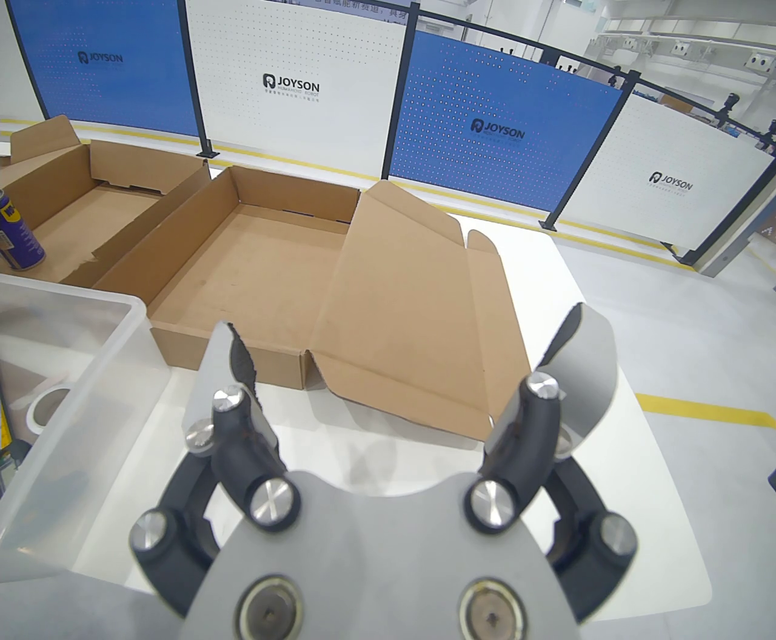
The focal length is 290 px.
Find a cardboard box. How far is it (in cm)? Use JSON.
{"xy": [402, 314], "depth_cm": 33.6}
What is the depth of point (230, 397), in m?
0.08
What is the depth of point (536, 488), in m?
0.06
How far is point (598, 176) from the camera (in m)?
2.13
